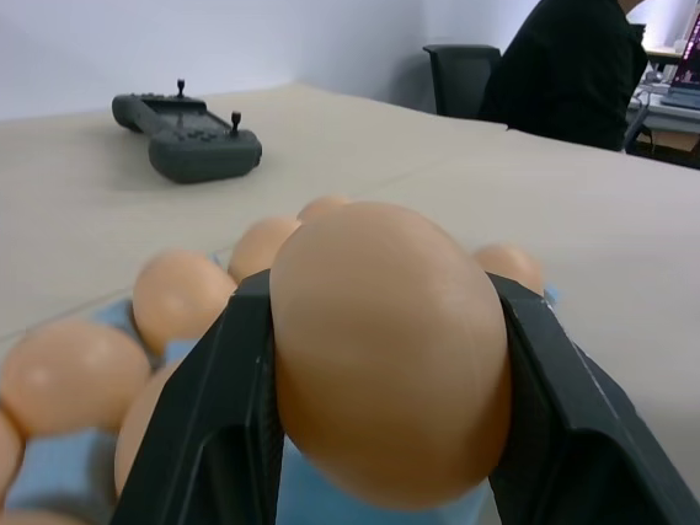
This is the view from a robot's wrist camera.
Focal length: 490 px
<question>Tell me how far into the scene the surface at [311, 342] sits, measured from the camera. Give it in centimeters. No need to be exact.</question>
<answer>7cm</answer>
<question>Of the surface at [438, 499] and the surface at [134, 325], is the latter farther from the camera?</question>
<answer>yep</answer>
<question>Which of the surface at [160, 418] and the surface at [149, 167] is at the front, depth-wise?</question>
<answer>the surface at [160, 418]</answer>
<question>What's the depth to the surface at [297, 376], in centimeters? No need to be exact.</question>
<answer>7cm</answer>
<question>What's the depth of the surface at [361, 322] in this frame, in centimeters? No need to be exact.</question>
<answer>7cm</answer>
